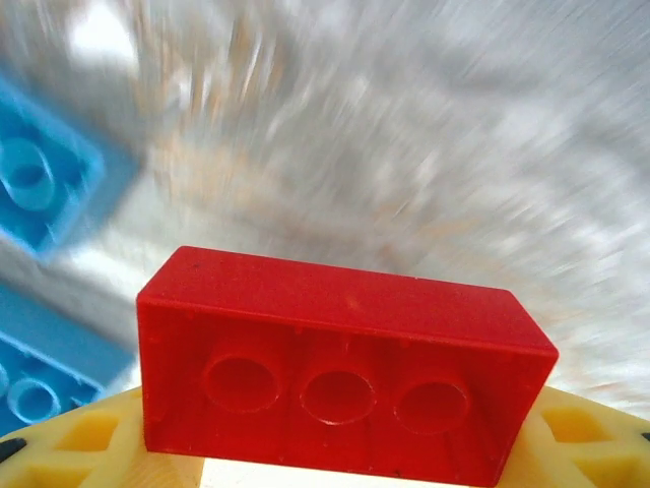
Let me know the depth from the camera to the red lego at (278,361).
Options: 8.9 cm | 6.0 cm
6.0 cm

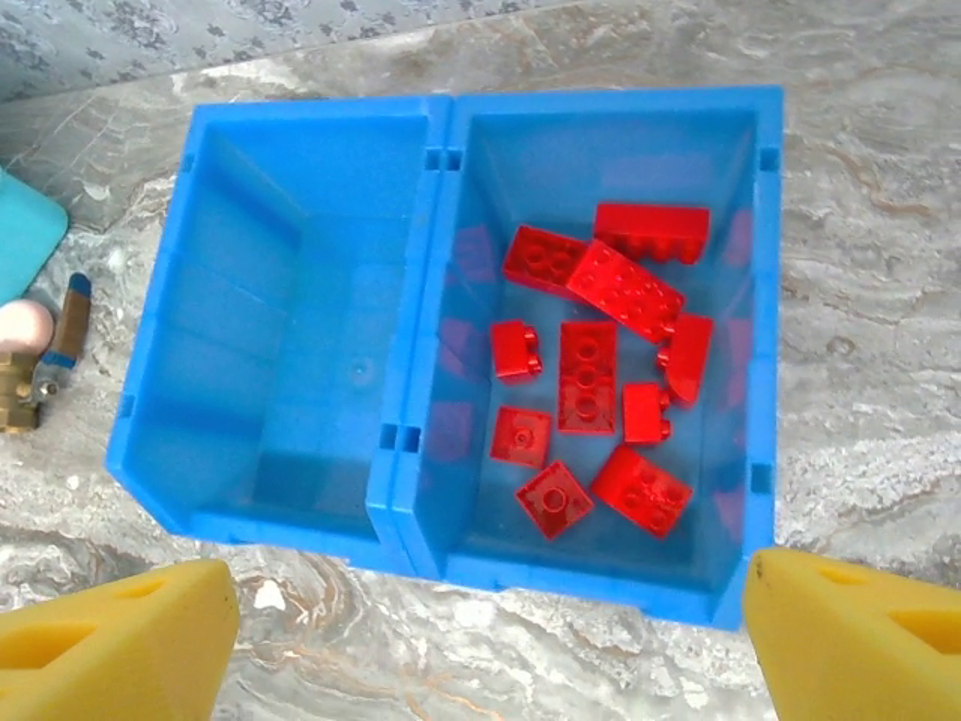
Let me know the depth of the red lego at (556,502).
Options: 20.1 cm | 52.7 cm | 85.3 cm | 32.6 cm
32.6 cm

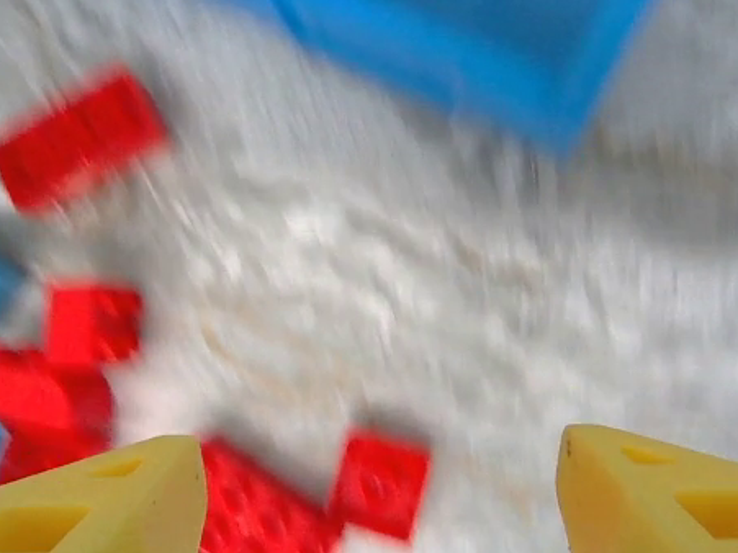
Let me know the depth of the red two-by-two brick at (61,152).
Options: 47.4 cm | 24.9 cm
24.9 cm

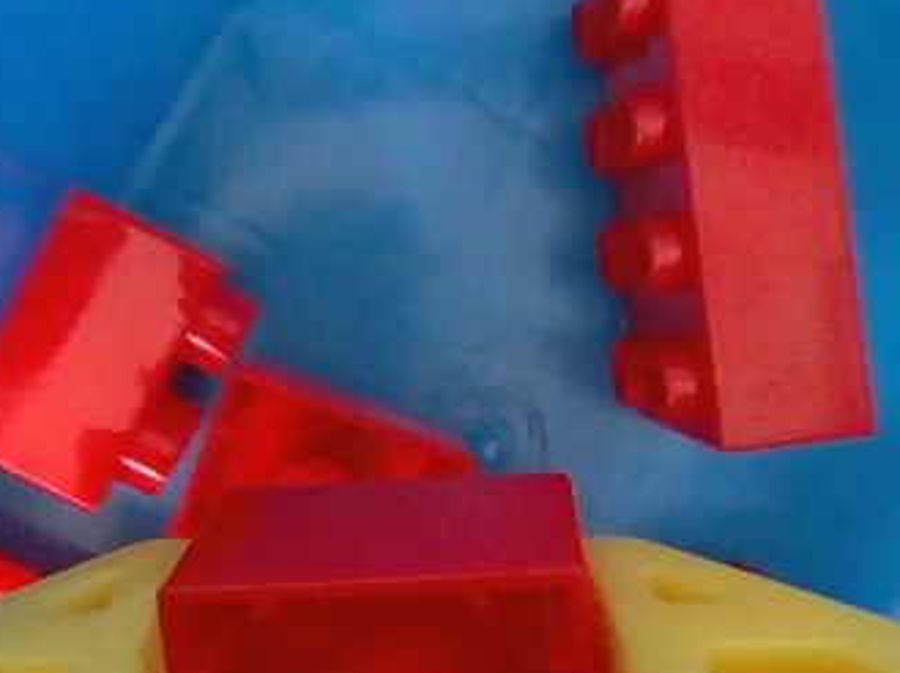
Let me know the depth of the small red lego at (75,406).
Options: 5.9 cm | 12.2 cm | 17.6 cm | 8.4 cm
12.2 cm

